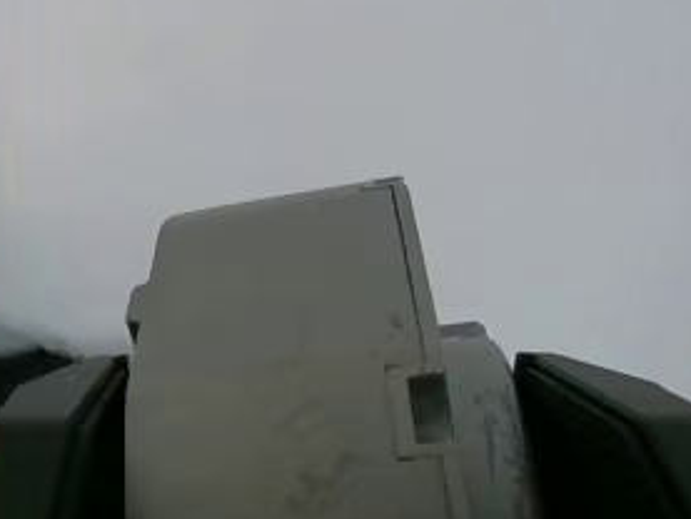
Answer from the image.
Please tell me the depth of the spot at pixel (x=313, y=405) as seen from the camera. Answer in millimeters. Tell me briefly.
79 mm.
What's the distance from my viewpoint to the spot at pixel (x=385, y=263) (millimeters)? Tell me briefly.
Roughly 94 mm.
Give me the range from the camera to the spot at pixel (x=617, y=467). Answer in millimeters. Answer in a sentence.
It's 74 mm away.
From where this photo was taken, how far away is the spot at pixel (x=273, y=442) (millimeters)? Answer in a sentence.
That's 77 mm.
